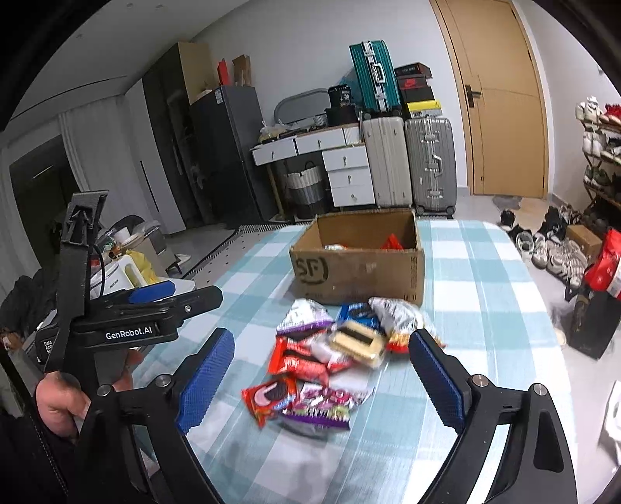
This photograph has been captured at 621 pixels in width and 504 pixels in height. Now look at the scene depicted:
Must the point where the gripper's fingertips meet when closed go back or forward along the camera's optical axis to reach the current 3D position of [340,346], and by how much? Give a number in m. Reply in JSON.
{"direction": "forward", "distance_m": 0.134}

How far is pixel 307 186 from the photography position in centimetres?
191.0

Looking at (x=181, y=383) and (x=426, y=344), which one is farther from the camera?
(x=426, y=344)

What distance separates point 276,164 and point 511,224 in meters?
2.005

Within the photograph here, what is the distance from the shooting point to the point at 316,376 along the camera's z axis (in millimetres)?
258

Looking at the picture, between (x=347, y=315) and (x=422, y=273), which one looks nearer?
(x=422, y=273)

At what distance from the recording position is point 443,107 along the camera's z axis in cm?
151.7

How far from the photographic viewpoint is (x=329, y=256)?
336 millimetres

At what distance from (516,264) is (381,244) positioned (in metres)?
0.287

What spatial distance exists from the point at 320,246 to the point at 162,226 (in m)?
3.159

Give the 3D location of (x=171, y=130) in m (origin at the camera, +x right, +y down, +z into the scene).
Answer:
(-1.631, -1.503, 1.883)

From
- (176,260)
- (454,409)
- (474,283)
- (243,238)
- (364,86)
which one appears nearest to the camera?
(454,409)

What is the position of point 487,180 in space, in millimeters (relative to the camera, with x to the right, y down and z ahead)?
(1555, -824, 1727)

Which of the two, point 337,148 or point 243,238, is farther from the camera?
point 243,238

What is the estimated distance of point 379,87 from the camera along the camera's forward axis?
1.293m

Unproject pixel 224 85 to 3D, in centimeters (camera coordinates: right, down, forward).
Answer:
(-83.6, -157.8, 147.7)

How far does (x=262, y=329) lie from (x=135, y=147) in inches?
129.17

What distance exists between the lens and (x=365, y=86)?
131.6cm

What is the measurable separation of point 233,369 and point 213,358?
27.2 cm

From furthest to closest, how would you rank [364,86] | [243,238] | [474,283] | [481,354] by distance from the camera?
[243,238] → [364,86] → [474,283] → [481,354]

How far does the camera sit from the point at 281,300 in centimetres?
43.7

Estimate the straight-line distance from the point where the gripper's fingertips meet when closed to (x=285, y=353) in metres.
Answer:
0.153

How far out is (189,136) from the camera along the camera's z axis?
189.3 cm

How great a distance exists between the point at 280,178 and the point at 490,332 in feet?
7.062

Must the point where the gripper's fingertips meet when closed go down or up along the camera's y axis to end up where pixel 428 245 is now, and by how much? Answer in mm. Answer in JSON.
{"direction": "up", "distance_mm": 86}

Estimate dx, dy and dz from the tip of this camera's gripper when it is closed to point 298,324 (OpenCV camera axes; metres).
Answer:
(-0.031, 0.036, 0.174)

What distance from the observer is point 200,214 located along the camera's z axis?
97.91 inches
